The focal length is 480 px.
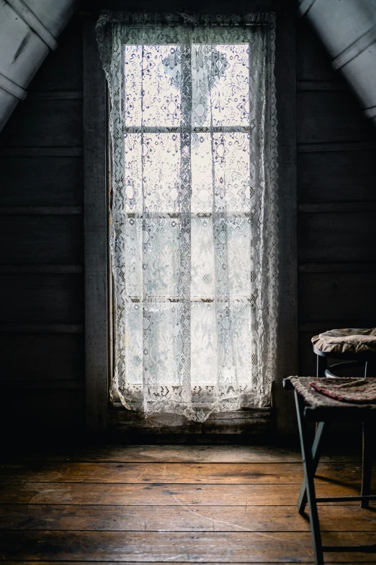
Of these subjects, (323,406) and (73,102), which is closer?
(323,406)

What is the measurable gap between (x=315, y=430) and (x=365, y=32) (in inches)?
83.2

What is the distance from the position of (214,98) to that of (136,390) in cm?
169

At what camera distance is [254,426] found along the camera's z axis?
113 inches

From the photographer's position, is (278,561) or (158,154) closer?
(278,561)

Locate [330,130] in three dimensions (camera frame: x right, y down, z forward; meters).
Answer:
(0.82, -0.87, 2.78)

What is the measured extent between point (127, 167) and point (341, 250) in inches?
51.6

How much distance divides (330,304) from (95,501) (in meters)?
1.64

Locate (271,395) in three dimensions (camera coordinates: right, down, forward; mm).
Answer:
(494, 661, 2850)

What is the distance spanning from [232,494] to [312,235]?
4.81 feet

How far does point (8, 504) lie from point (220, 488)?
0.96m

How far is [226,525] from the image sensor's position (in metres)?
1.98

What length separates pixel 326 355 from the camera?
2.11 metres

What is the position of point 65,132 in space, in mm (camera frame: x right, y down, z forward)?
(-708, -869, 2811)

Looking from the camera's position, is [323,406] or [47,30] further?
[47,30]

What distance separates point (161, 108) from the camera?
2.69 meters

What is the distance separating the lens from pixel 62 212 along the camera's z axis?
2.81 meters

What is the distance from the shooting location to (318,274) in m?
2.82

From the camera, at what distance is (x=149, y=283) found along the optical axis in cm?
271

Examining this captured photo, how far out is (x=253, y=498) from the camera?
7.21 ft

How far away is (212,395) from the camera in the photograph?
275 cm
